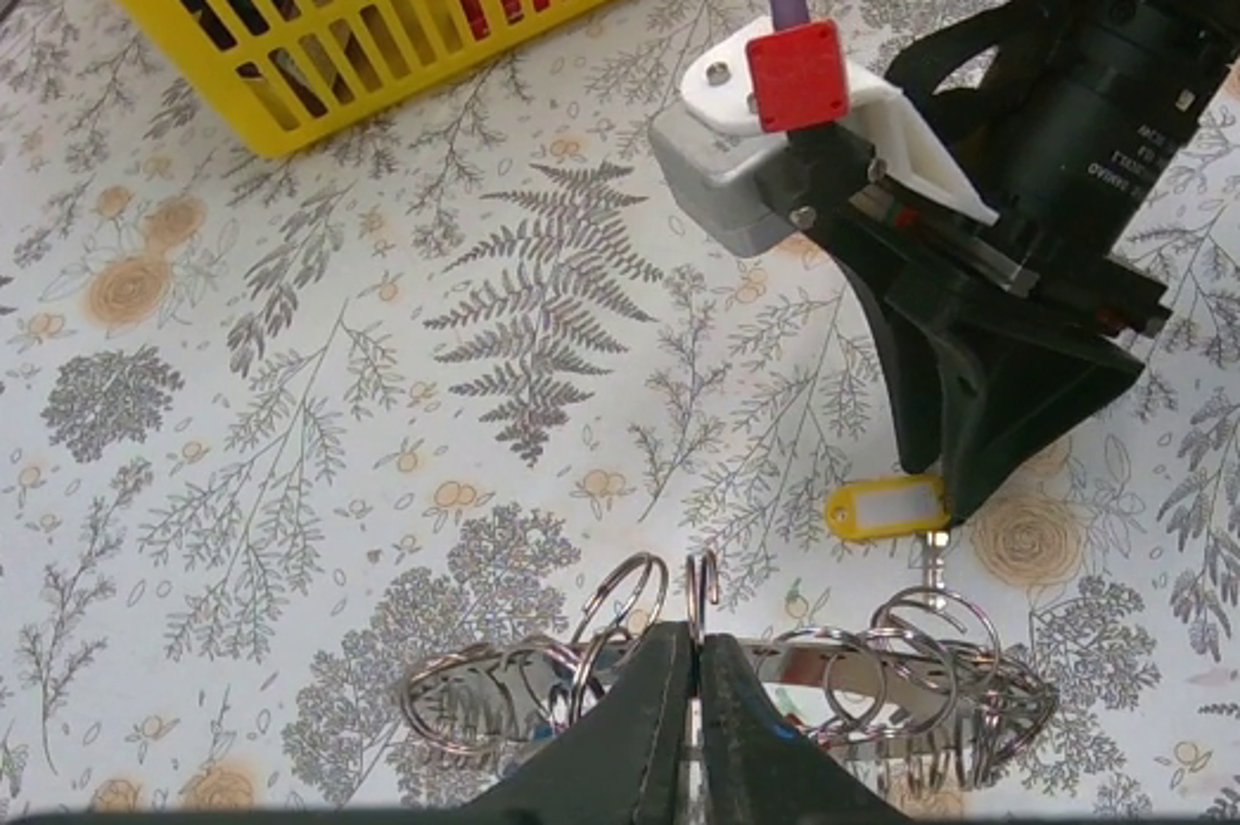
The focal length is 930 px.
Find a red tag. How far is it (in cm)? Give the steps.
Location: (800, 79)
Endpoints: (755, 85), (845, 67)
Size in pixels = √((845 − 755)² + (85 − 67)²) = 92 px
Real size ≈ 1.9 cm
Depth = focal length × real size / size in pixels = 930 × 1.9 / 92 = 19.2 cm
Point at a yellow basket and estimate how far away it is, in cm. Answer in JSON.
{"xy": [299, 48], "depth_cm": 39.5}
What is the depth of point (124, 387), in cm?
40.5
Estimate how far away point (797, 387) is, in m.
0.376
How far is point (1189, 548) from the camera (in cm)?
33.6
